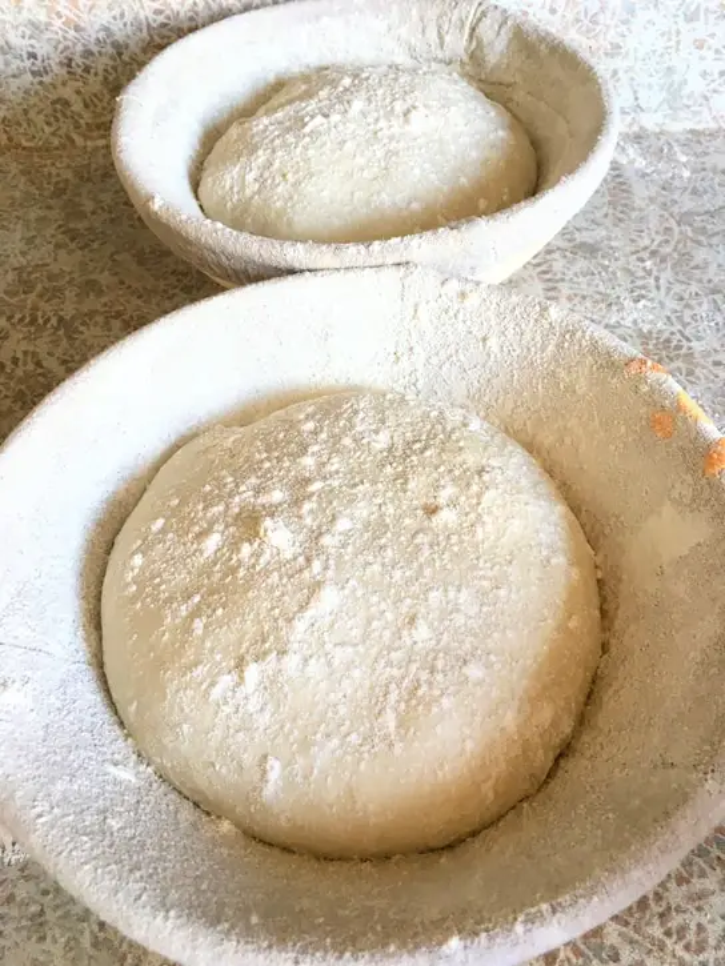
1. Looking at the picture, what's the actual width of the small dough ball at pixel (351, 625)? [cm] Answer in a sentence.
Width-wise, the small dough ball at pixel (351, 625) comes in at 16.5 cm.
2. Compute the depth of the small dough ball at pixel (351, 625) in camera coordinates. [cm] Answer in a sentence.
The depth of the small dough ball at pixel (351, 625) is 44.9 cm.
